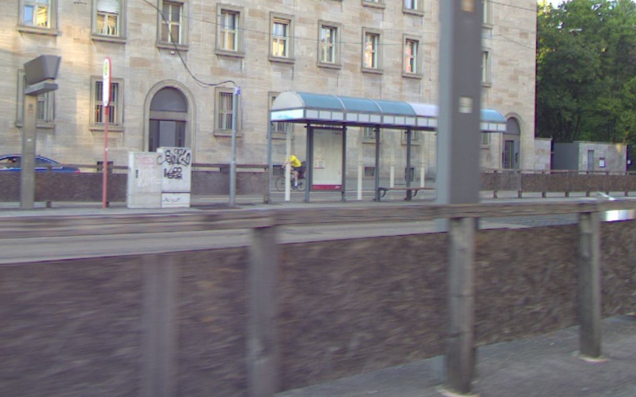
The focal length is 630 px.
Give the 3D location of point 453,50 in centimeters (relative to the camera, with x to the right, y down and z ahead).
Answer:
(82, -88, 401)

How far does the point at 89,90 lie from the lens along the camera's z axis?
27.6 metres

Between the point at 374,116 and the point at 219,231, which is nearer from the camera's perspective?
the point at 219,231

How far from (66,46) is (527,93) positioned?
34.1m

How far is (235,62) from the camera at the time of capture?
3261cm

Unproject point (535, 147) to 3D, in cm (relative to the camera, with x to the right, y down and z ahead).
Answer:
(1577, -377, 5006)

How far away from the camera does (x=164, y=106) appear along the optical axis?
30.4 metres

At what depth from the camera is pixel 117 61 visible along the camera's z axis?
28418 millimetres

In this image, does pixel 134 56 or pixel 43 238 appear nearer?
pixel 43 238

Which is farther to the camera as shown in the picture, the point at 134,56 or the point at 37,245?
the point at 134,56

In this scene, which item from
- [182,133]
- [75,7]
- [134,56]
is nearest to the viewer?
[75,7]

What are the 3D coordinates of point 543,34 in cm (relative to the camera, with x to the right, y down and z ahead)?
(1859, -1335, 5610)

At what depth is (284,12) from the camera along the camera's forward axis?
34.4m

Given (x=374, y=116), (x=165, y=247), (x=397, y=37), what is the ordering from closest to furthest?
(x=165, y=247) < (x=374, y=116) < (x=397, y=37)

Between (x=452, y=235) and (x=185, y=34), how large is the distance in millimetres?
28967

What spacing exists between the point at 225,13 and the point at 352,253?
25.2 metres

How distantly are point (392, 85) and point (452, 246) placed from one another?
3696cm

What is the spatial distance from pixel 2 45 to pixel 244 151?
43.9 ft

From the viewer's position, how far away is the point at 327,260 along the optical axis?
931 cm

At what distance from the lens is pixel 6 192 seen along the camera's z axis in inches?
523

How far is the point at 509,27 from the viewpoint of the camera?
46.9 metres

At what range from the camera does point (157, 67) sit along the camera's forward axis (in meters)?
29.8

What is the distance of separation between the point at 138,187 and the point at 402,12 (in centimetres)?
2908
